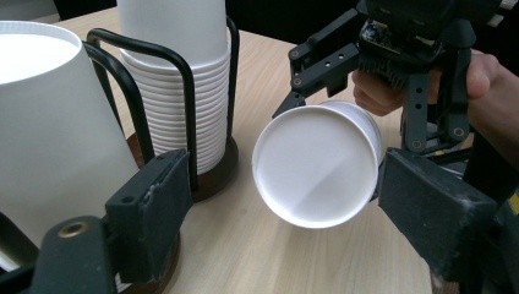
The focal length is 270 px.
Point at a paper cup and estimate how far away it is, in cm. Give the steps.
Pixel: (315, 167)
Endpoints: (307, 105), (330, 226)
Size in pixels = sqrt((330 - 307)**2 + (226 - 105)**2) = 123 px
Physical size ~ 5.3 cm
Distance from the camera = focal length * physical size / size in pixels = 270 * 5.3 / 123 = 11.6 cm
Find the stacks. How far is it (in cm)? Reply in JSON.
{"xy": [164, 97], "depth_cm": 17.2}
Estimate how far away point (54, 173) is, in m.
0.096
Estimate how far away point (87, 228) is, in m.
0.061
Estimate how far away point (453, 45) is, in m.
0.154
